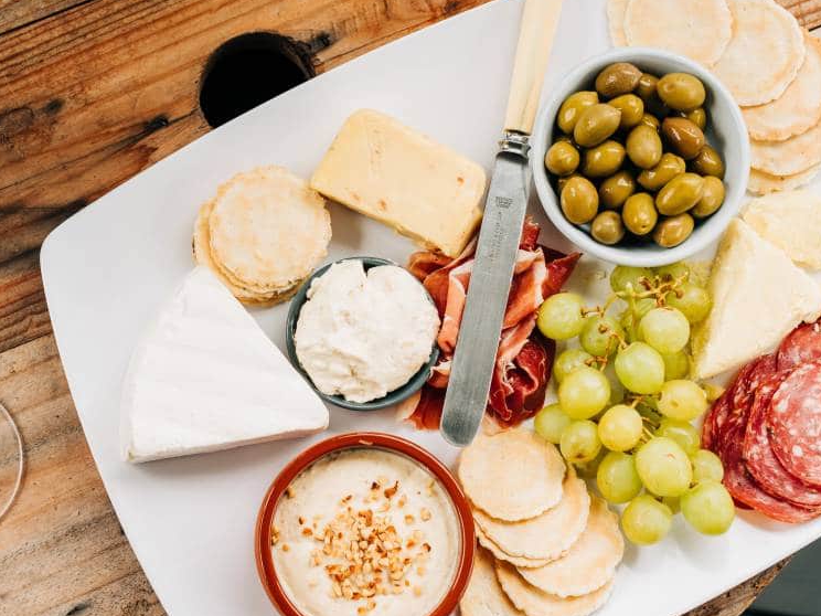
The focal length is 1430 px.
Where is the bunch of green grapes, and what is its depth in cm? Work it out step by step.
Location: (637, 400)
Edges: (612, 273), (663, 534)
Span in pixels = √((663 − 612)² + (534 − 273)²) = 266 px
Actual span ≈ 12.2 cm
Depth = focal length × actual span ÷ span in pixels = 1430 × 12.2 ÷ 266 = 65.6 cm
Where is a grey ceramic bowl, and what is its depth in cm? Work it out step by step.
Location: (717, 136)
Edges: (535, 126), (744, 184)
Span in pixels = √((744 − 535)² + (184 − 126)²) = 217 px
Actual span ≈ 10.0 cm
Depth = focal length × actual span ÷ span in pixels = 1430 × 10.0 ÷ 217 = 65.9 cm
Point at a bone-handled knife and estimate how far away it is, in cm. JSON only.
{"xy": [504, 199], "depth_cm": 67.9}
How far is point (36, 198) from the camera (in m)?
0.710
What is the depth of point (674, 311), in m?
0.657
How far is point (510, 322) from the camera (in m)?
0.677
